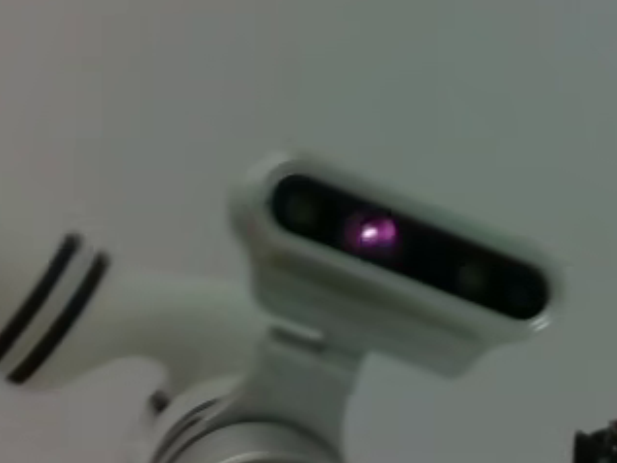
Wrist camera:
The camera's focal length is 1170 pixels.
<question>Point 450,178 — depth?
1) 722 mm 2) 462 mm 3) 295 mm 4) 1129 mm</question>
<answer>1) 722 mm</answer>
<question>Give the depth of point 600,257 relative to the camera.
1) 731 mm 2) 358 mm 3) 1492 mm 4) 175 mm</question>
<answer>1) 731 mm</answer>
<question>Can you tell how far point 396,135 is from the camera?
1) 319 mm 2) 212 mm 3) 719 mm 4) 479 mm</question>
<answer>3) 719 mm</answer>
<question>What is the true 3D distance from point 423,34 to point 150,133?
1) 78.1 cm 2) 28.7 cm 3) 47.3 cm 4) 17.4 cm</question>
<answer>4) 17.4 cm</answer>
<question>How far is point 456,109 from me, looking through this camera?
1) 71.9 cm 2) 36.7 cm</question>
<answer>1) 71.9 cm</answer>
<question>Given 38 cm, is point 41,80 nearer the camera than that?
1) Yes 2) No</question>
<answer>2) No</answer>
